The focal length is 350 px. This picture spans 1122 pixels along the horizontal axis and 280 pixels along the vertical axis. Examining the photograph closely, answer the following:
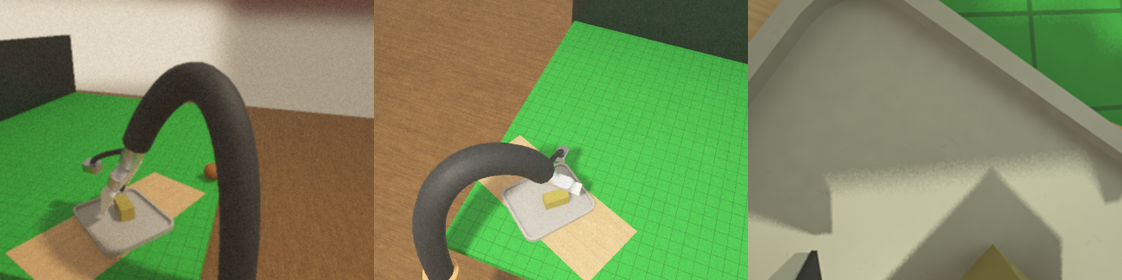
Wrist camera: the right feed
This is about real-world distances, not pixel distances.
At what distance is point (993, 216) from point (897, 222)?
3.3 centimetres

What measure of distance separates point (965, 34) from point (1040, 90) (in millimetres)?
30

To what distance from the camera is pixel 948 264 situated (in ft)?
0.391

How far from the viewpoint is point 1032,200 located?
0.397 ft

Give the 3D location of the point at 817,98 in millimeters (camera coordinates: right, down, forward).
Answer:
(-38, -14, 116)

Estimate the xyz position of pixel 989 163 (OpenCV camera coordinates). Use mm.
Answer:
(19, 8, 120)

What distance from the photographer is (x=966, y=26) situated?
108 mm

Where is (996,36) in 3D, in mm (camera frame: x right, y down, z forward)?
(22, -38, 123)

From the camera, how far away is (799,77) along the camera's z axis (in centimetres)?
11.6

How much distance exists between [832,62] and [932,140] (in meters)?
0.042

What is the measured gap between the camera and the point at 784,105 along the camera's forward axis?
11.5 cm

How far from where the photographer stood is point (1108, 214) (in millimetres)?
123

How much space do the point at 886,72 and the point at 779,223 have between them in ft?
0.194

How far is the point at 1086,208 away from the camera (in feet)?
0.401

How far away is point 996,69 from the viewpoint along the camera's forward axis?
0.113 metres

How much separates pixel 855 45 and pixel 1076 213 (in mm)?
96

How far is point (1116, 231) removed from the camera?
0.123 m
